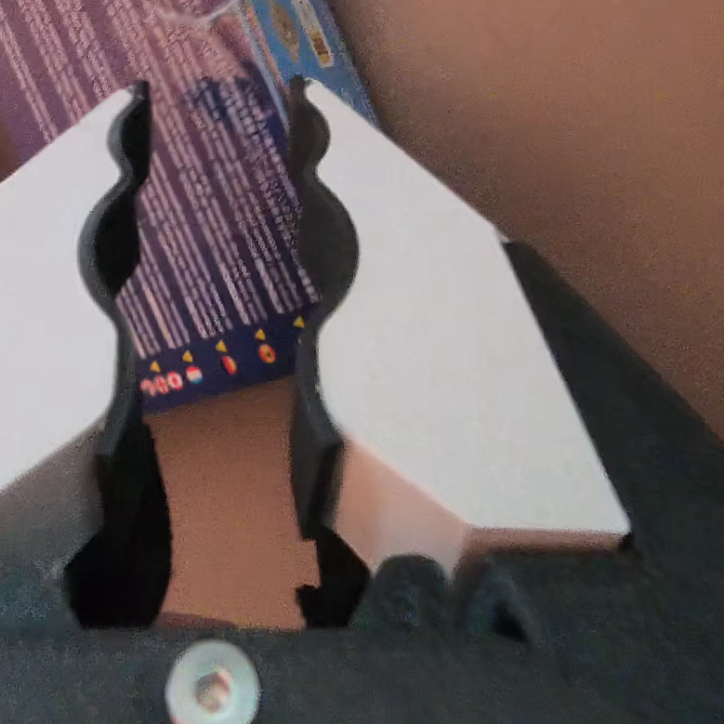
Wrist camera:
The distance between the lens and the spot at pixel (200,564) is 27.7 centimetres.
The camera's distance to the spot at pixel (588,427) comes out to 8.0 centimetres.
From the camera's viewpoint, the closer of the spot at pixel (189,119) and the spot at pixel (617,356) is the spot at pixel (617,356).
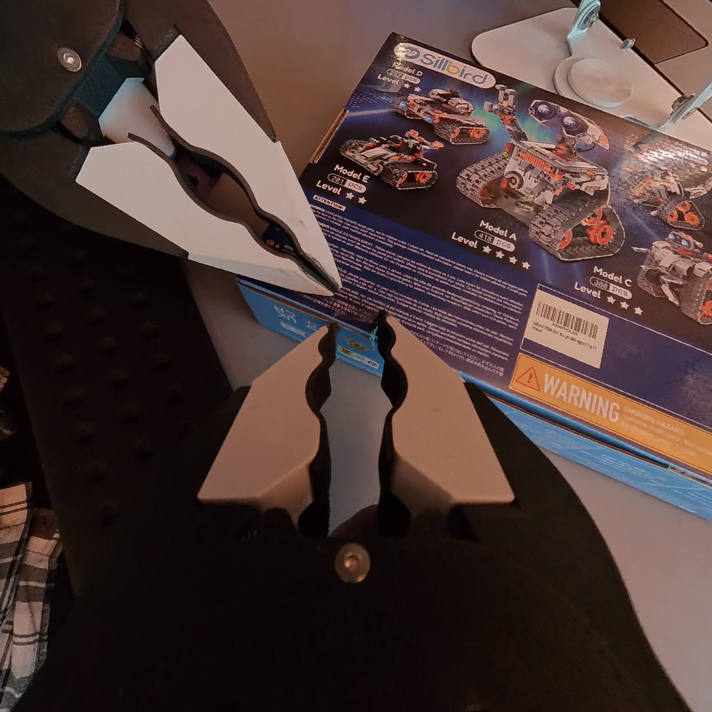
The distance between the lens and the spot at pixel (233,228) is 12.3 centimetres.
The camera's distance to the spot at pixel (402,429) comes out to 7.9 centimetres.
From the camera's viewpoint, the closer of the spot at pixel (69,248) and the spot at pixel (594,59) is the spot at pixel (69,248).
